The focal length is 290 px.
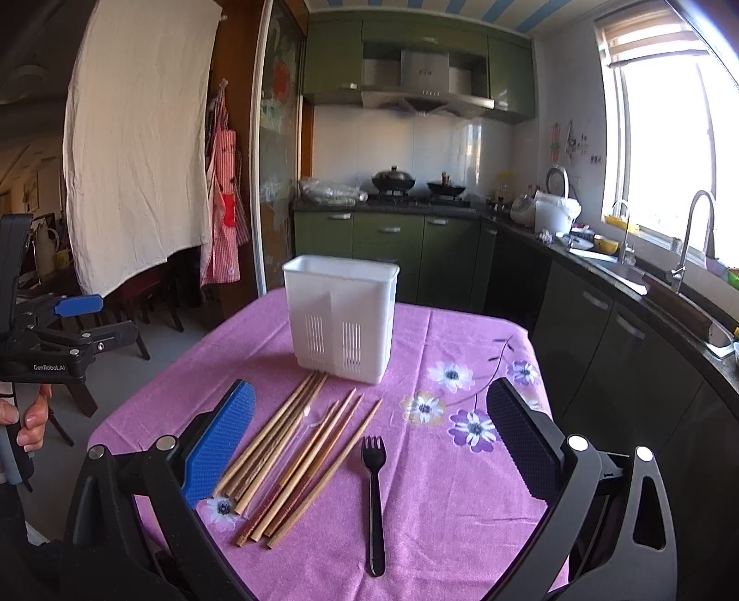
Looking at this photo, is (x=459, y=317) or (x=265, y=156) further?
(x=265, y=156)

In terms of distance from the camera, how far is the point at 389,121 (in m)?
1.96

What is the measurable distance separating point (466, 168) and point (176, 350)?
2587mm

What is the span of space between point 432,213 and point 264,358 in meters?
1.61

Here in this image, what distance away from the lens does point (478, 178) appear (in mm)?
2119

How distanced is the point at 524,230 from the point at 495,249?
27.2 centimetres

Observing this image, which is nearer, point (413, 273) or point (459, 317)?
point (459, 317)

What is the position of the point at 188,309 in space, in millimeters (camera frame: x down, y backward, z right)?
(34, -2047, -1491)

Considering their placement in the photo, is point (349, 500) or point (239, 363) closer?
point (349, 500)

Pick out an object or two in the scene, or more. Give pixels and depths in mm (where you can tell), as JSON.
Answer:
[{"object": "sink", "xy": [647, 278]}, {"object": "purple flowered tablecloth", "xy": [444, 463], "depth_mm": 269}, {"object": "white slotted utensil holder", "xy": [342, 317], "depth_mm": 350}, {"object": "black plastic fork", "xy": [375, 499], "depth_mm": 226}]

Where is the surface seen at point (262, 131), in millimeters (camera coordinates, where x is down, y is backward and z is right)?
(-887, -1186, -536)

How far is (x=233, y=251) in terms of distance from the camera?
1.27 meters

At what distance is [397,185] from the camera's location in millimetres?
1864

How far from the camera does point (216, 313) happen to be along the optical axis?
2008 millimetres

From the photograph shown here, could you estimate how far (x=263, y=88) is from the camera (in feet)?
3.55

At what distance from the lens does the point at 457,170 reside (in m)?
2.10

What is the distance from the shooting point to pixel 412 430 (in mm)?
314

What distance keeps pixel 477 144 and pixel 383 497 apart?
8.268ft
